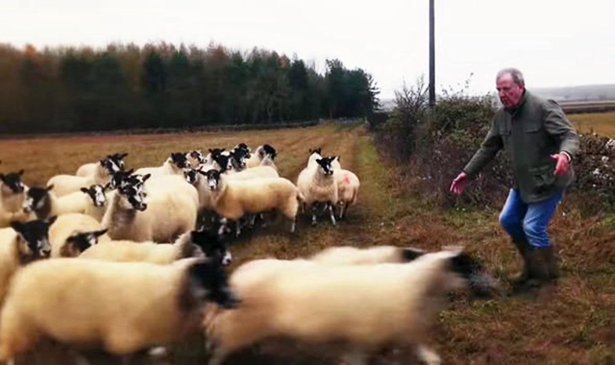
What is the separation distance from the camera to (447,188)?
20.8 ft

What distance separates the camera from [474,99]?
8.23 m

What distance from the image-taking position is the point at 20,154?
10.8 ft

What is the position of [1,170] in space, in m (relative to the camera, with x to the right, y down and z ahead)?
(-1.54, -0.06, 3.33)

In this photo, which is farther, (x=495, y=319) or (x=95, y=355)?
(x=495, y=319)

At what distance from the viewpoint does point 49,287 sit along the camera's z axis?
3.62 metres

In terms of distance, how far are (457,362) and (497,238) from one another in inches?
86.8

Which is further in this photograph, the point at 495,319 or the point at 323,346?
the point at 495,319

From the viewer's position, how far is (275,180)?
7.27m

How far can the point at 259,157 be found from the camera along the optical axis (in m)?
6.04

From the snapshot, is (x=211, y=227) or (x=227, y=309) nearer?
(x=227, y=309)

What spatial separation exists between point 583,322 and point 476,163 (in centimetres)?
146

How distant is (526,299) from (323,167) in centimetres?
238

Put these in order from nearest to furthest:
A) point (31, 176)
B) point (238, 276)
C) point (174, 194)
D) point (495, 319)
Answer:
point (31, 176)
point (238, 276)
point (495, 319)
point (174, 194)

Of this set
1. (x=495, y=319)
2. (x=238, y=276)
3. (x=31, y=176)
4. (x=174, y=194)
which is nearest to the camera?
(x=31, y=176)

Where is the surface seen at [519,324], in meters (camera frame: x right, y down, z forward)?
(1.61, 1.08, 5.02)

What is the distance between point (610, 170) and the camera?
8.13 m

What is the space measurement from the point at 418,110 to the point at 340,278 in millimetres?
3415

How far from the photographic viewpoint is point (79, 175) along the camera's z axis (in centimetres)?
402

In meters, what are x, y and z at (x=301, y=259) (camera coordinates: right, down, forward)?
(-0.04, 0.54, 4.62)

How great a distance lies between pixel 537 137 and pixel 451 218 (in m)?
1.66

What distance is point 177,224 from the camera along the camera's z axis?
5.91 meters

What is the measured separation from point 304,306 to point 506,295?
232 centimetres
